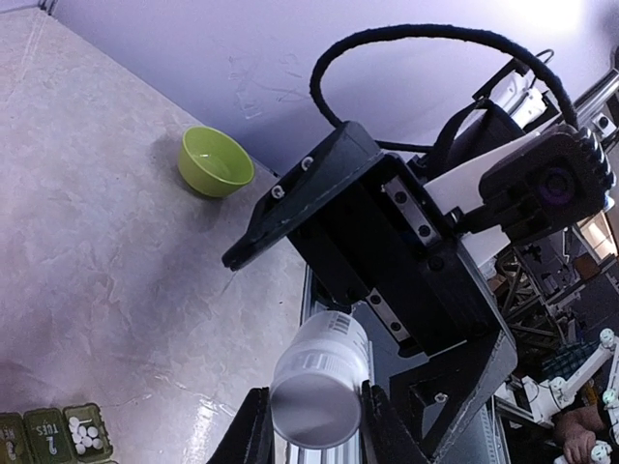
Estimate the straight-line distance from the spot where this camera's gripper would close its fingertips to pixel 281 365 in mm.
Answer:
15

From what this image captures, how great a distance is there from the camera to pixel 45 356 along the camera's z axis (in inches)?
7.61

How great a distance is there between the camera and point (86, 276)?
26.1 centimetres

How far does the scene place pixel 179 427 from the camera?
23.6 cm

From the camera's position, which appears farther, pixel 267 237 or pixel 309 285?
pixel 309 285

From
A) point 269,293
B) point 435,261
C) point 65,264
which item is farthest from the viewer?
point 269,293

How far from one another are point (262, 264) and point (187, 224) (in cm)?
11.1

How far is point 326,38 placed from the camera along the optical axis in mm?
542

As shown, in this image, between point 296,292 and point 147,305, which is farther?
point 296,292

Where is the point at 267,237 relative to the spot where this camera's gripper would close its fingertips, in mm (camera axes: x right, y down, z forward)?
(-16, -49, 20)

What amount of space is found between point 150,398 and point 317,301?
27.5cm

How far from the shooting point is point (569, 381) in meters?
0.699

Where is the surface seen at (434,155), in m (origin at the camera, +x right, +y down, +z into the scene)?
(0.078, -0.049, 0.202)

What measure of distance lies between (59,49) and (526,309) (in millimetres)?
3946

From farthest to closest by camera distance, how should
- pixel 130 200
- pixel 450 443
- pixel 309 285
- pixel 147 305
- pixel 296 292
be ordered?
pixel 309 285 → pixel 296 292 → pixel 130 200 → pixel 147 305 → pixel 450 443

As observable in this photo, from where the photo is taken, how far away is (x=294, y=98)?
0.614m

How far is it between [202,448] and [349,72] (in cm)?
60.7

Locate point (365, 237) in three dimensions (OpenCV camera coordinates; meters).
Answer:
(0.026, 0.002, 0.164)

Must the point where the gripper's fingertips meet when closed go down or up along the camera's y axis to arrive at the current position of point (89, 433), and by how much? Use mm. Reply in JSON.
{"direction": "down", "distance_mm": 91}

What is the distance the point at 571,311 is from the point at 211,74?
360.9 cm

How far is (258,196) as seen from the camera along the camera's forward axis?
0.534 meters

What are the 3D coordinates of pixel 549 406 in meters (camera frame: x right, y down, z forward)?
(0.665, 0.483, 0.701)

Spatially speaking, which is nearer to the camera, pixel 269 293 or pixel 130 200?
pixel 130 200

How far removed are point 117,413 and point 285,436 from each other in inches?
7.93

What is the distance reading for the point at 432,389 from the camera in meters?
0.150

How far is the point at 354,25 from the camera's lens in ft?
1.724

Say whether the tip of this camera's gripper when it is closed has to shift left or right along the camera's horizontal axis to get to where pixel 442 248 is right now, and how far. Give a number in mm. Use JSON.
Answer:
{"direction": "right", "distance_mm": 59}
